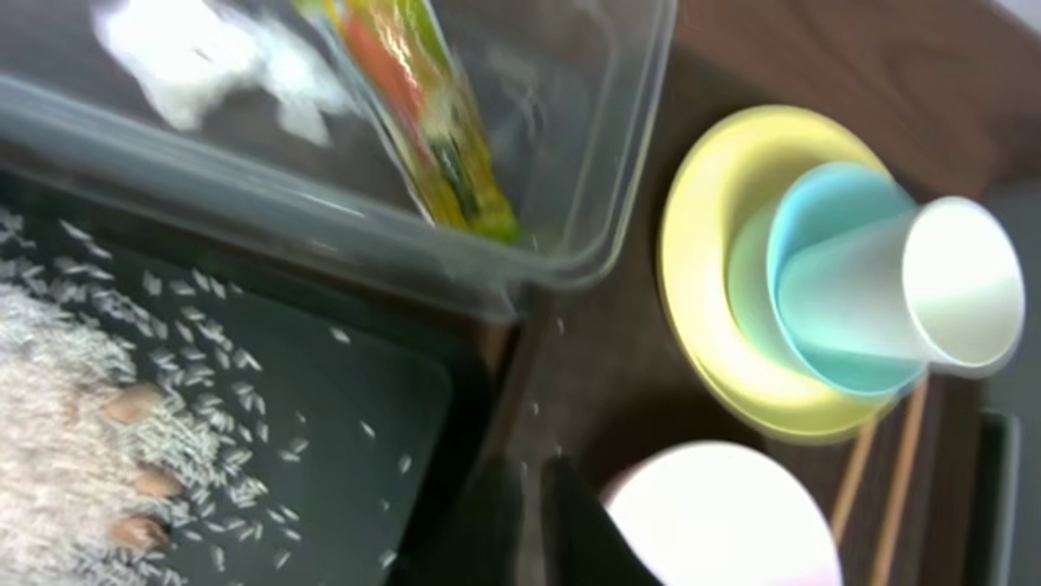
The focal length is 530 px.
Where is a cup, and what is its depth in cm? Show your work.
Position in the image: (901, 292)
Endpoints: (892, 356), (917, 210)
Apparent size = sqrt((917 - 892)^2 + (356 - 210)^2) = 148 px
True size: about 6.5 cm
Depth = focal length * true size / apparent size = 530 * 6.5 / 148 = 23.3 cm
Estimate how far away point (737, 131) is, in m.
0.30
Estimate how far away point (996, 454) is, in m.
0.32
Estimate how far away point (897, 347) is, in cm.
22.0
